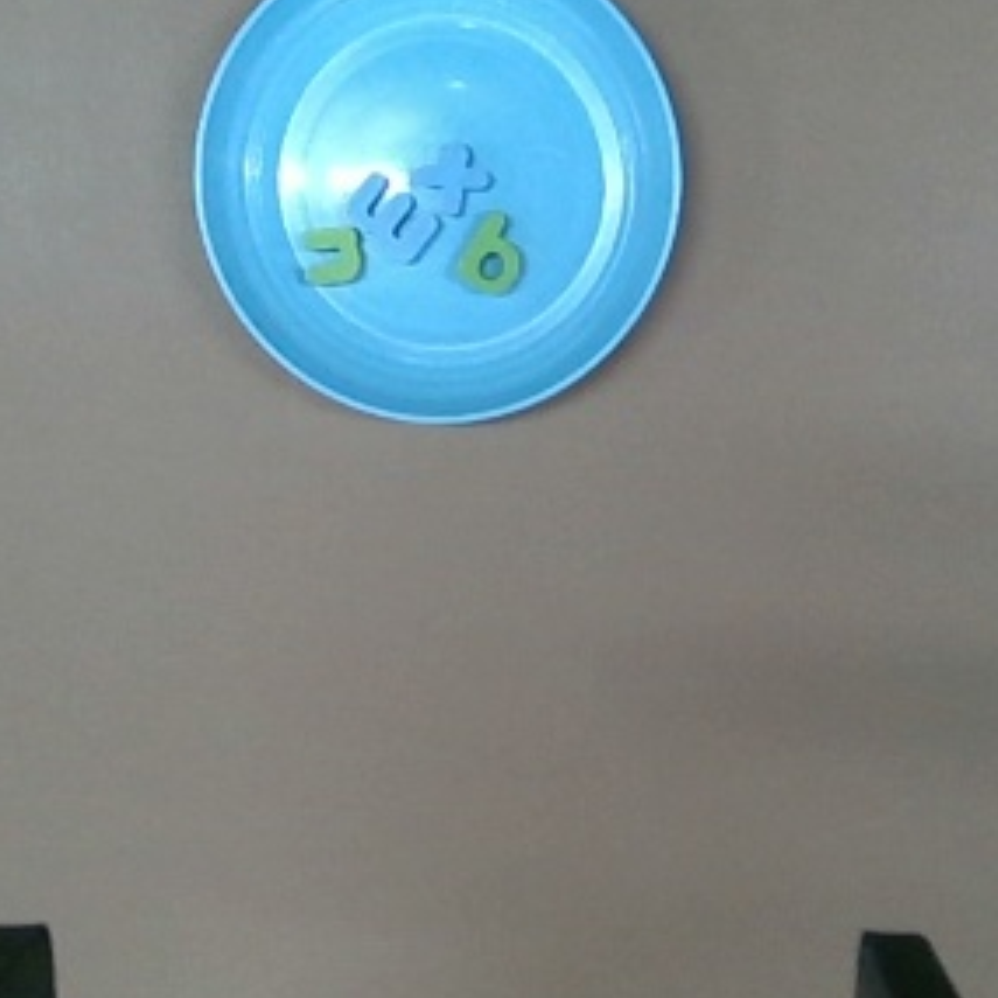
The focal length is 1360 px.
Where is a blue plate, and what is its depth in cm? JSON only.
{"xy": [439, 166], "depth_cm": 57.2}
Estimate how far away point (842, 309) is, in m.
0.588
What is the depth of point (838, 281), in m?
0.586
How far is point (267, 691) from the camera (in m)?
0.611
